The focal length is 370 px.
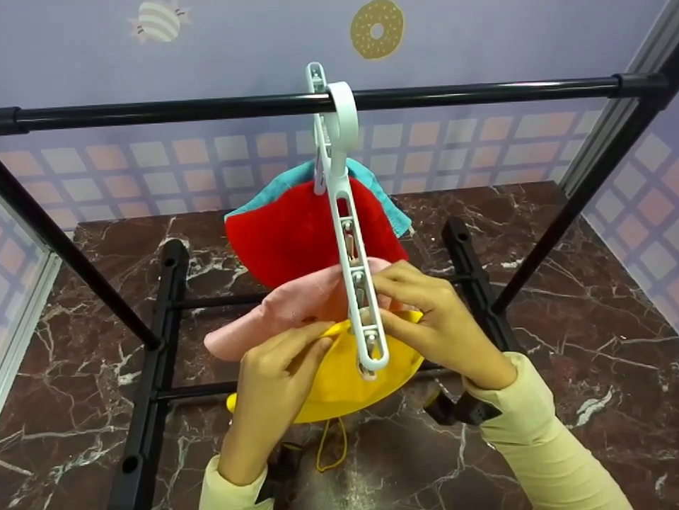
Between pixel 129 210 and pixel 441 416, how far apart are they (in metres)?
0.743

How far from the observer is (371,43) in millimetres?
627

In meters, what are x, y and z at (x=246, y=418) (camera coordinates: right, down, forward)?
(-0.082, 0.144, 0.321)

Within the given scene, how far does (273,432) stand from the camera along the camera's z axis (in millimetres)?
323

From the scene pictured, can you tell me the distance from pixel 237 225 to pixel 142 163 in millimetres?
358

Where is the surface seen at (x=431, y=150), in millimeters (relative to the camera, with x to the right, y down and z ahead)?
(198, -223, 809)

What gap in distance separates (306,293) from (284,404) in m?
0.118

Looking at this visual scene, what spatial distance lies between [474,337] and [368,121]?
532 mm

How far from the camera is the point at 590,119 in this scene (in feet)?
2.681

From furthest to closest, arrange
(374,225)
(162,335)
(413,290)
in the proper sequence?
(162,335)
(374,225)
(413,290)

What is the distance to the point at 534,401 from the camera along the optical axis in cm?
32.2

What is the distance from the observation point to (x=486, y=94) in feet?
1.079

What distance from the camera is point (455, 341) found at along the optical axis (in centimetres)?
31.6

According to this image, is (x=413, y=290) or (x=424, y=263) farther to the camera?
(x=424, y=263)

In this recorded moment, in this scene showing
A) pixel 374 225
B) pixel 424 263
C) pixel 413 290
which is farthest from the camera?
pixel 424 263

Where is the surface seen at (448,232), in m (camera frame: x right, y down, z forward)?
(0.220, -0.045, 0.759)

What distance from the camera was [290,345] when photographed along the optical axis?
0.331 meters

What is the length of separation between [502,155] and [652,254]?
13.77 inches

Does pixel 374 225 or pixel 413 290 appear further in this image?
pixel 374 225

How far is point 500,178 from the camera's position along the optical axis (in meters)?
0.896

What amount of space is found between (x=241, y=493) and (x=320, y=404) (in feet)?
0.388

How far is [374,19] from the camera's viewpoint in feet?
1.981
